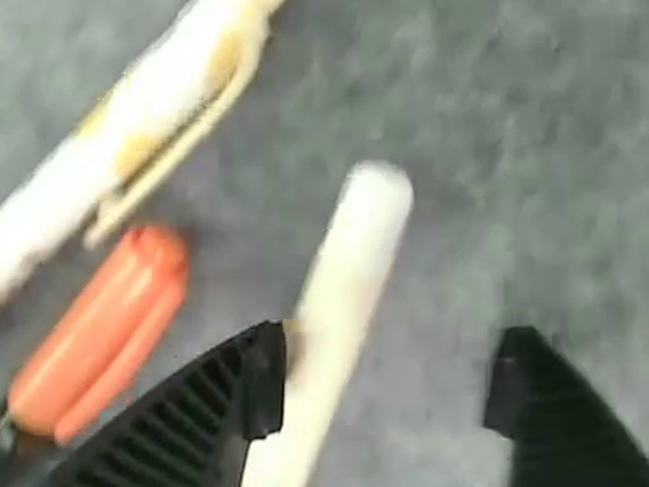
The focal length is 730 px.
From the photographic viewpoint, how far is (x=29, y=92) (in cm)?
12.6

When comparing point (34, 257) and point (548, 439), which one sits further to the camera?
point (34, 257)

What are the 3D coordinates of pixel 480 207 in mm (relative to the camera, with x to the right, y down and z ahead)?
(27, -6, 126)

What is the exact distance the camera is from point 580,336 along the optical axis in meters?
0.133

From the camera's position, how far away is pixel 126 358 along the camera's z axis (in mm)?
133

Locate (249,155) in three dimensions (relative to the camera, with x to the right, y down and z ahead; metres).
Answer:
(-0.013, -0.015, 0.128)

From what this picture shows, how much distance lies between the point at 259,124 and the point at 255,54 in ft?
0.042

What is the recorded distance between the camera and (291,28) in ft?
0.387

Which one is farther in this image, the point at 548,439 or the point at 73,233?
the point at 73,233

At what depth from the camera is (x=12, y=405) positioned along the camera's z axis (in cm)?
13.9

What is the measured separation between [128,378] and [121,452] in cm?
3.9

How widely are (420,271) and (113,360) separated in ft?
0.189

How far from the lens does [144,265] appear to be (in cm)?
12.7

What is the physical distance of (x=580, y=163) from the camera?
121mm

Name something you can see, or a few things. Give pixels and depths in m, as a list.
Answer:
- orange marker (104,324): 0.129 m
- white pen (336,270): 0.130 m

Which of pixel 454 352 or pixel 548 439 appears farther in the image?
pixel 454 352

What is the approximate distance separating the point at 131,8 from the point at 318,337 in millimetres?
65

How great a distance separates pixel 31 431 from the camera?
0.140 metres
